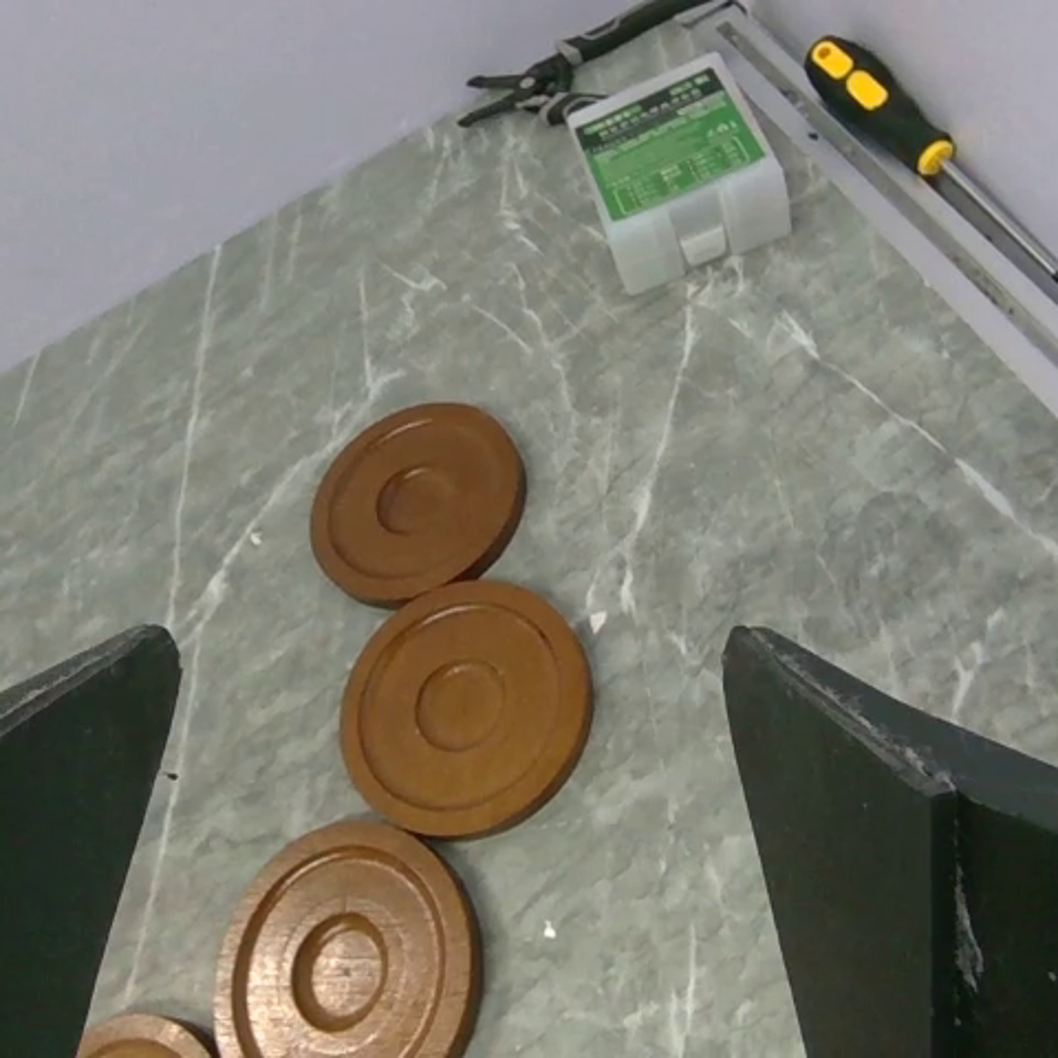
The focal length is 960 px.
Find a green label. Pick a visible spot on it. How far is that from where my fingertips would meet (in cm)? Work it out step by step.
Where the fingertips would meet: at (447, 645), depth ≈ 14.9 cm
Green label: at (684, 164), depth ≈ 45.7 cm
Forward = object depth - fingertip depth = 45.7 - 14.9 = 30.8 cm
Right of the fingertips ≈ 10.1 cm
Down from the fingertips ≈ -19.1 cm
Distance = √(forward² + right² + down²) = √(30.8² + 10.1² + (-19.1)²) = 37.6 cm
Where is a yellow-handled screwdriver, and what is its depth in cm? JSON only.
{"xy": [911, 135], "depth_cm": 46.1}
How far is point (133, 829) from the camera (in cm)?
13.4
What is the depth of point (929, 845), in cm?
8.1
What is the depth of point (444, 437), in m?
0.470
